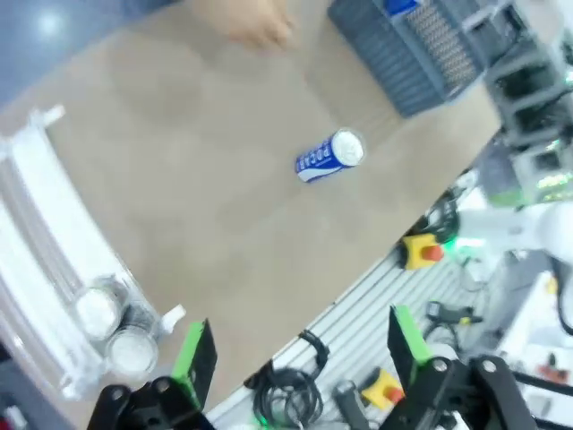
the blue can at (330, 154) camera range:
0.424 metres.
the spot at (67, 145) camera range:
0.390 metres.
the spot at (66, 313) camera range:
0.378 metres.
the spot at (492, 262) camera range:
0.801 metres.
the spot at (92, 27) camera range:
1.075 metres.
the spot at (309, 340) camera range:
0.675 metres.
